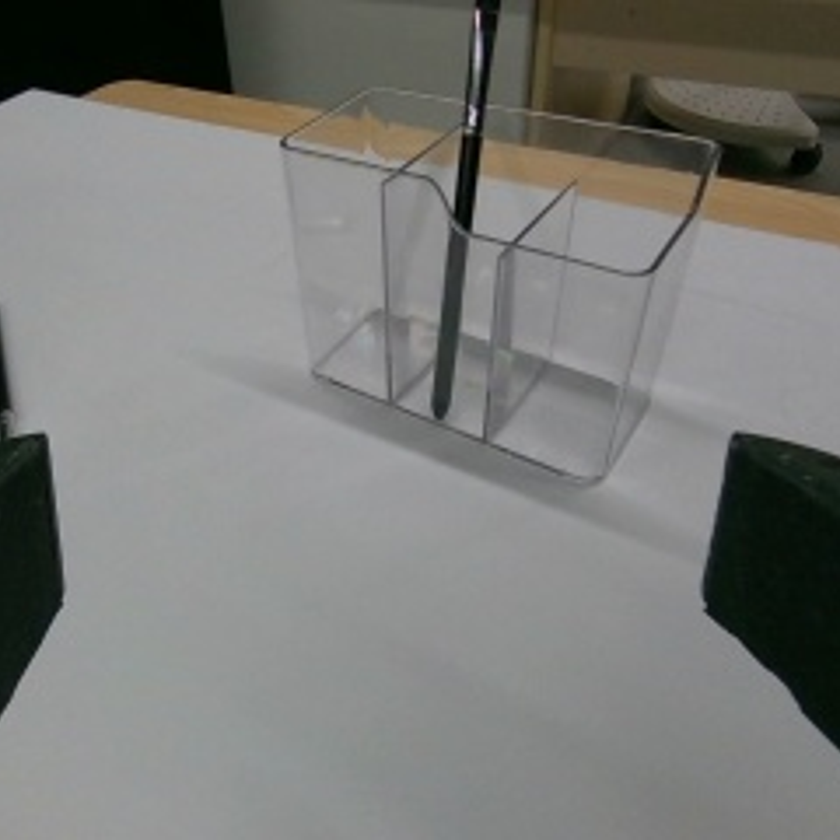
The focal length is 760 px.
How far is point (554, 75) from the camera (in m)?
1.43
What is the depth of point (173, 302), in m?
0.38
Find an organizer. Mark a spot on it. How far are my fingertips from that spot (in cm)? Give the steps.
Where the fingertips would meet: pixel (373, 464), depth ~ 11.2 cm
Organizer: pixel (579, 236), depth ~ 27.1 cm
Ahead = object depth - fingertip depth = 27.1 - 11.2 = 15.9 cm
Right of the fingertips ~ 8.6 cm
Down from the fingertips ~ -7.2 cm
Total distance = sqrt(ahead**2 + right**2 + down**2) = sqrt(15.9**2 + 8.6**2 + (-7.2)**2) = 19.5 cm
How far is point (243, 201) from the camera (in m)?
0.45
